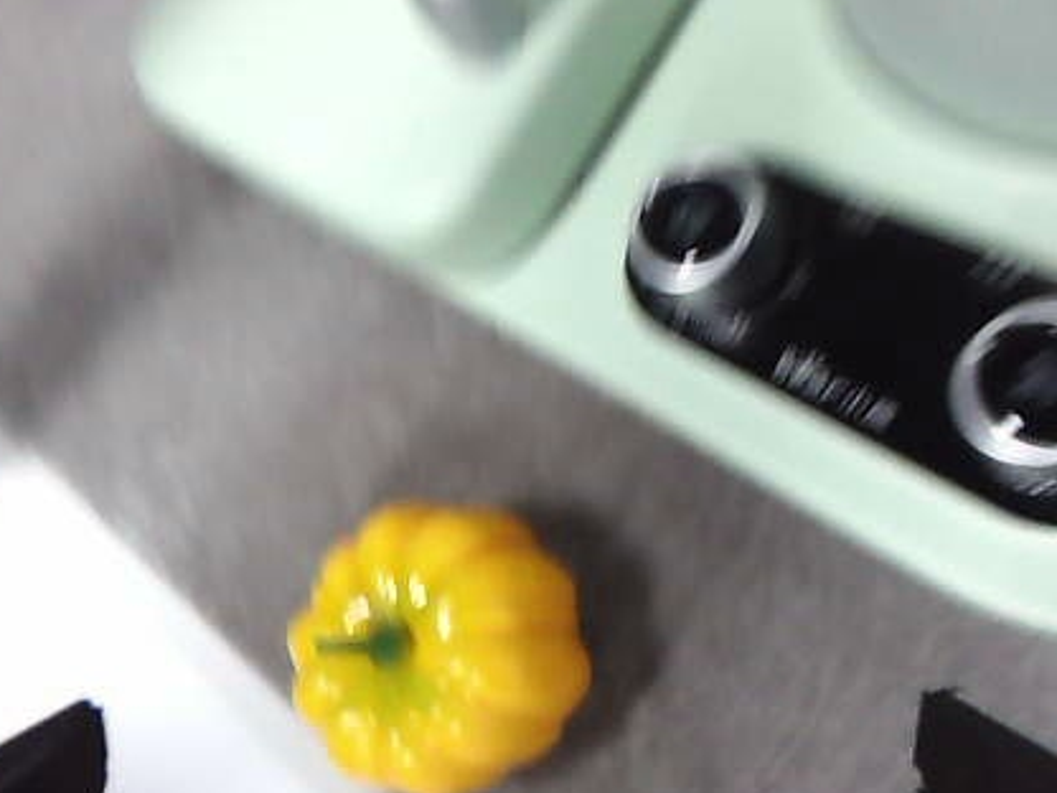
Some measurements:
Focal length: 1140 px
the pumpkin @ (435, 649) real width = 8.0cm
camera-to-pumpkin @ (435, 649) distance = 29.6cm
